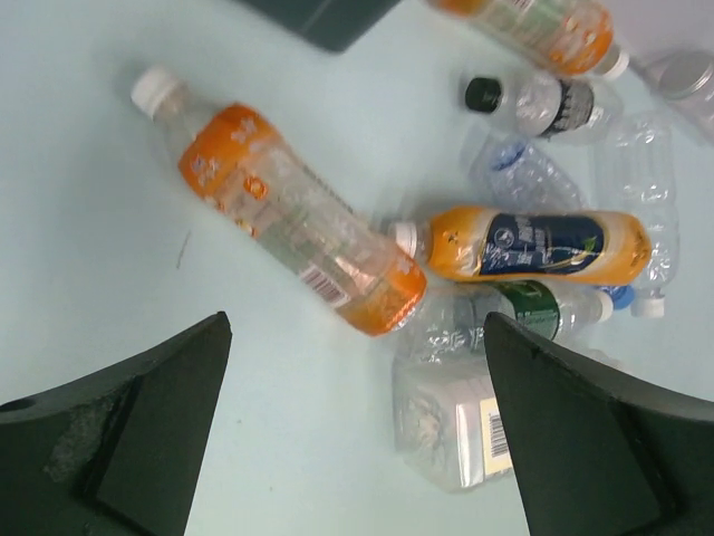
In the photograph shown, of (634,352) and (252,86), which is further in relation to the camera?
(634,352)

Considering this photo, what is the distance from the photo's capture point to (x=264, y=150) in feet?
0.84

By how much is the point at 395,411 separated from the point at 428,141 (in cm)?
23.0

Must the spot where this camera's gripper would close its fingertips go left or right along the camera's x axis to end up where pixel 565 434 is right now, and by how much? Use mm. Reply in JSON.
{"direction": "right", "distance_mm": 44}

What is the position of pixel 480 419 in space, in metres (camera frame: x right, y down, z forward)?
(0.081, 0.100, 0.294)

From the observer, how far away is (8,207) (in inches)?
9.77

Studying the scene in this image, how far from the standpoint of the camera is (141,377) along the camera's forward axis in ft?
0.30

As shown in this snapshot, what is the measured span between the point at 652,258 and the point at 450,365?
27.9cm

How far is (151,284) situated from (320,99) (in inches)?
7.22

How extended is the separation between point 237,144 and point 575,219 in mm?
269

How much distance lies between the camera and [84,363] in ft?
0.86

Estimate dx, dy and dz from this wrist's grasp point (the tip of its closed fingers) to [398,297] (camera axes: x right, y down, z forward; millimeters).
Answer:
(27, 0, 140)

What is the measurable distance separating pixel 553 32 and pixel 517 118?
3.45 inches

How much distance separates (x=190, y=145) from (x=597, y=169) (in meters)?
0.43

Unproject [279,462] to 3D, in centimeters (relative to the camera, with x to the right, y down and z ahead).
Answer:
(-5.9, 13.8, 31.4)

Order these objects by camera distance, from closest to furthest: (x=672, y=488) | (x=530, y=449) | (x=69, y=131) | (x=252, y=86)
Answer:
1. (x=672, y=488)
2. (x=530, y=449)
3. (x=69, y=131)
4. (x=252, y=86)

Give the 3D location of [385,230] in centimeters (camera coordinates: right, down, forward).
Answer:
(2.0, -3.3, 35.7)

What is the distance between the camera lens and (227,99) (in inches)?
11.95

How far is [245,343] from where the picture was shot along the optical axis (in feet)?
1.00

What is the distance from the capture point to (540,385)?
0.10 metres

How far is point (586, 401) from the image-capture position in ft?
0.27

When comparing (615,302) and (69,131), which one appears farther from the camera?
(615,302)

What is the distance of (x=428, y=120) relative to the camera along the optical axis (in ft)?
1.25

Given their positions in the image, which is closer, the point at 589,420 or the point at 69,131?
the point at 589,420

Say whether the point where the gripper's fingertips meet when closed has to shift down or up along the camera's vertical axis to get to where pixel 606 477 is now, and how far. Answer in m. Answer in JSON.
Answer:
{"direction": "down", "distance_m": 0.018}

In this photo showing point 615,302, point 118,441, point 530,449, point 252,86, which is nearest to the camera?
point 118,441

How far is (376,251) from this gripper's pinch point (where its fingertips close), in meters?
0.14
